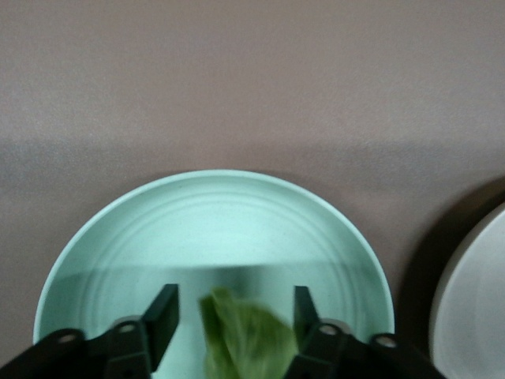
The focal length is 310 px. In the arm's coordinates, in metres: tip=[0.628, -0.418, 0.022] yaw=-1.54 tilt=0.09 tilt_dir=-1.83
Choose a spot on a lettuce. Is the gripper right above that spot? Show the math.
Lettuce: at (246, 335)
Going straight down, the gripper lands at: (235, 307)
Gap right in the picture: about 0.005 m
Gap up in the picture: about -0.013 m
Picture right, in the arm's axes = (cos(yaw), sin(yaw)) = (cos(-1.54), sin(-1.54)) = (0.031, -1.000)
Picture up, in the arm's axes = (-sin(yaw), cos(yaw)) = (1.000, 0.031)
Move = gap right * picture right + gap up * picture up = 0.005 * (0.031, -1.000) + (-0.013) * (1.000, 0.031) = (-0.013, -0.005) m
Goal = tip + move = (0.628, -0.418) + (-0.013, -0.005) = (0.615, -0.423) m
Length of the move = sqrt((-0.013)^2 + (-0.005)^2) = 0.014 m
Lined up (within 0.02 m)? 0.014 < 0.02, so yes
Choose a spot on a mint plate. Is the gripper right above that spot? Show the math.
Mint plate: at (213, 210)
Going straight down, the gripper lands at: (235, 307)
Gap right in the picture: about -0.010 m
Gap up in the picture: about 0.051 m
Picture right, in the arm's axes = (cos(yaw), sin(yaw)) = (cos(-1.54), sin(-1.54)) = (0.031, -1.000)
Picture up, in the arm's axes = (-sin(yaw), cos(yaw)) = (1.000, 0.031)
Move = gap right * picture right + gap up * picture up = -0.010 * (0.031, -1.000) + 0.051 * (1.000, 0.031) = (0.051, 0.012) m
Goal = tip + move = (0.628, -0.418) + (0.051, 0.012) = (0.679, -0.406) m
Length of the move = sqrt(0.051^2 + 0.012^2) = 0.052 m
Lined up (within 0.02 m)? 0.052 >= 0.02, so no
